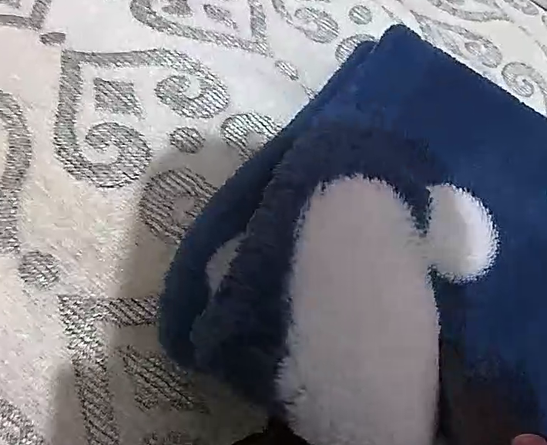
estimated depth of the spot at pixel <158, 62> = 6.2 in
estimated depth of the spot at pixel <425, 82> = 6.4 in
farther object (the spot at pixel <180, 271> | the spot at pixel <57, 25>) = The spot at pixel <57, 25>
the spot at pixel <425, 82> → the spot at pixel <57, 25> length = 5.5 in
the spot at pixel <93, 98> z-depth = 5.6 in
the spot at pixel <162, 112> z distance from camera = 5.8 in
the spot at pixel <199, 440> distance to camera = 4.0 in
